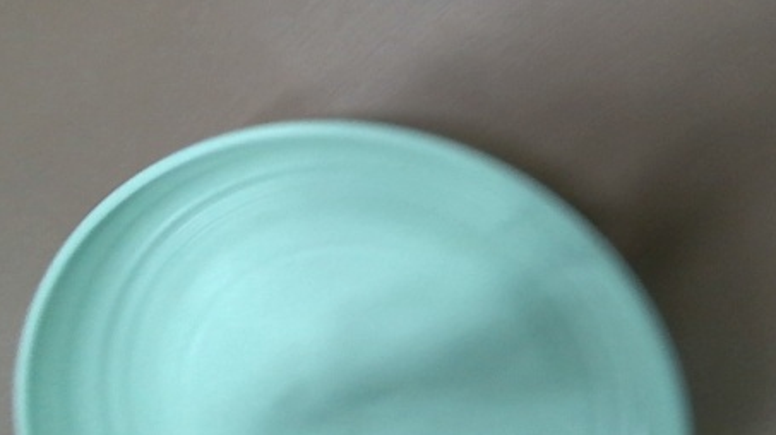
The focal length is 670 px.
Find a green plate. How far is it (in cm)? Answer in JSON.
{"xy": [358, 303], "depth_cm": 20.0}
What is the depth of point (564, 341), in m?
0.192
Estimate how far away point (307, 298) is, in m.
0.202
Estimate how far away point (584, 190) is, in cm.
19.3
